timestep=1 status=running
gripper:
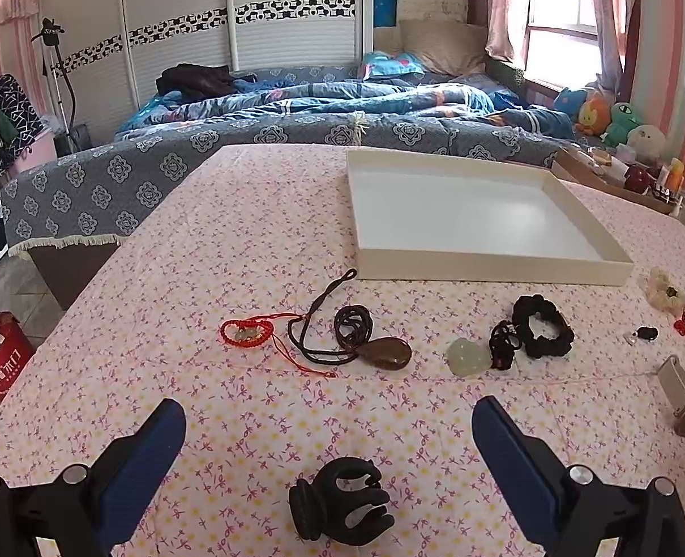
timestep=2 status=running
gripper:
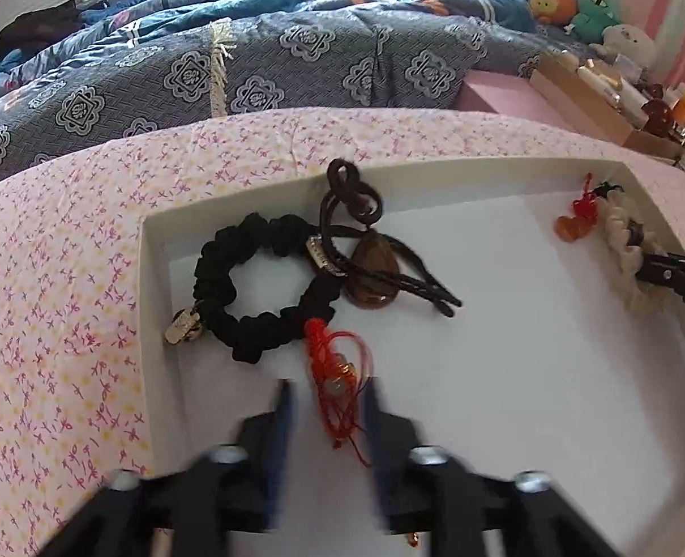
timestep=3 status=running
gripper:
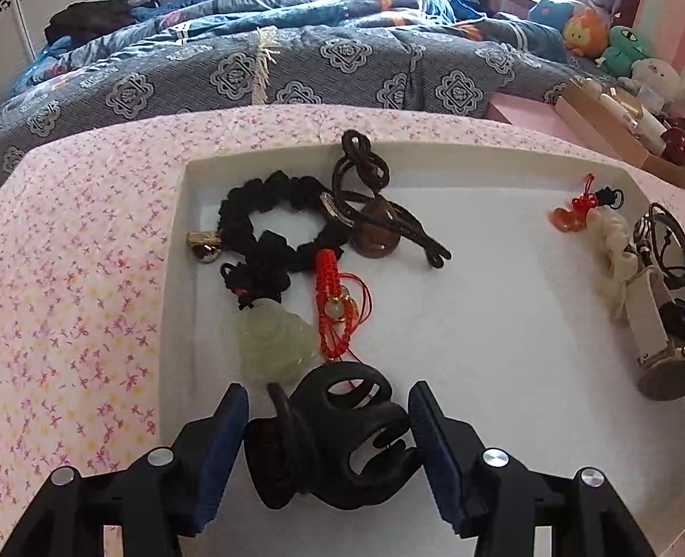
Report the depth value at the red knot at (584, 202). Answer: 8.2 in
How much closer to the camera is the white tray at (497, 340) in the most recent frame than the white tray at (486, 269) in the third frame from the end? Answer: 6.0 in
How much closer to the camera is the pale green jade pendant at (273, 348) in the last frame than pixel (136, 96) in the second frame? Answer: 10.0 in
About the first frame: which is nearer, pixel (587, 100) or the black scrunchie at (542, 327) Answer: the black scrunchie at (542, 327)
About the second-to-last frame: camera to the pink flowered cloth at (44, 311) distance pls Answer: 5.5 in
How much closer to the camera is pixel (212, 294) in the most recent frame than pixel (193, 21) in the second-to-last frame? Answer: 23.9 in
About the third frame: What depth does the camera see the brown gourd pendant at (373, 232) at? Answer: 6.8 in
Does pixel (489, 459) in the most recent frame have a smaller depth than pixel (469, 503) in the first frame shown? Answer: yes
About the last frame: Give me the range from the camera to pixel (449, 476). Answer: 2.7 in
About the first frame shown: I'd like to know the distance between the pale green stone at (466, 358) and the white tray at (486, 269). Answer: 4.0 in
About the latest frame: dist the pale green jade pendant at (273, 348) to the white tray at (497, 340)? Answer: 4.1 in
